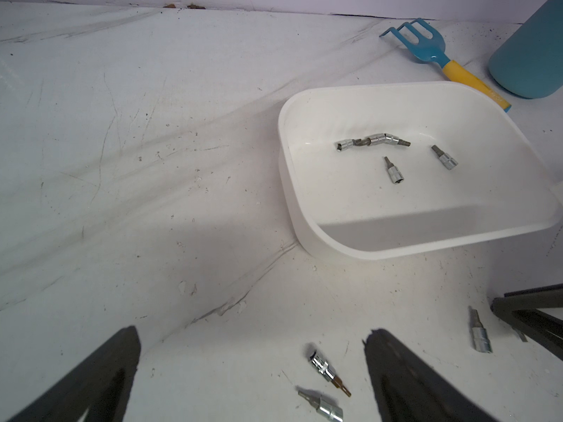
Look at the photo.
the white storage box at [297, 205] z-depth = 191 millimeters
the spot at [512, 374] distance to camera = 230 millimeters
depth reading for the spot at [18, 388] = 155 millimeters
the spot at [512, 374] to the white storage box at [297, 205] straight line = 234 millimeters
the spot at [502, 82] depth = 403 millimeters
